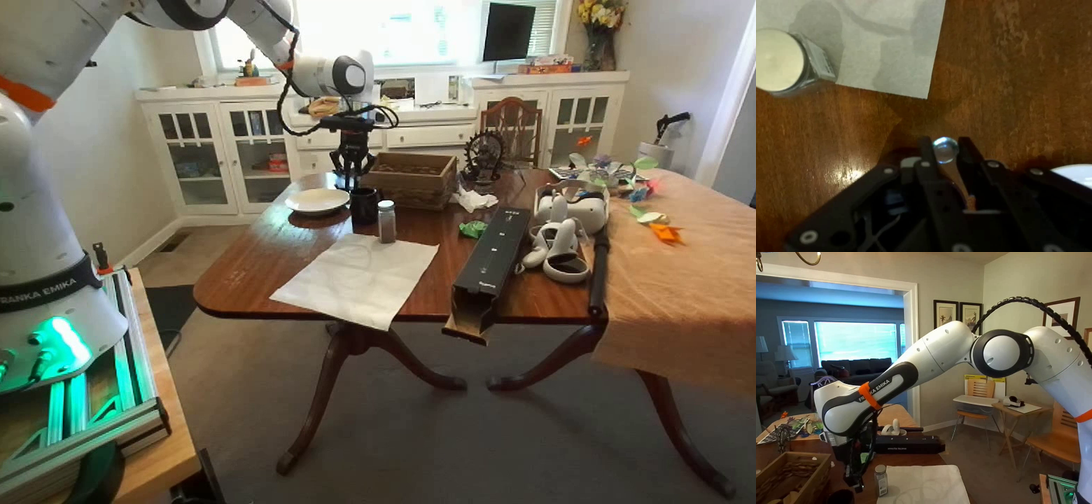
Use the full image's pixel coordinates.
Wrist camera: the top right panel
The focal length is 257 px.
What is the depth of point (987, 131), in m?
0.30
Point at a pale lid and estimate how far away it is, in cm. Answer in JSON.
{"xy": [771, 59], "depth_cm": 17.3}
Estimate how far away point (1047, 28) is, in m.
0.29
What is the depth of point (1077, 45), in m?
0.30
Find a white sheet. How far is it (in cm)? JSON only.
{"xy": [894, 66], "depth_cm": 28.4}
